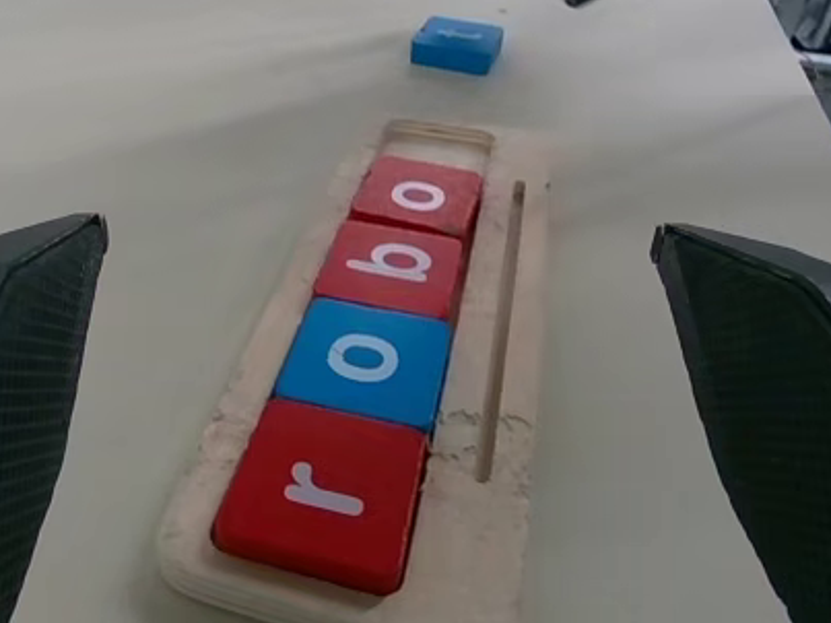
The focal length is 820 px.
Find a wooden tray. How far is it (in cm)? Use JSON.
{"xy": [452, 621], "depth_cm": 11.8}
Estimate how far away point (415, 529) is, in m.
0.130
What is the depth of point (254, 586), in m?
0.124
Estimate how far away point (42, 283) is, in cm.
7.9
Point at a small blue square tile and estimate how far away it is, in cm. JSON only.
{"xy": [359, 359], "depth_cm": 15.6}
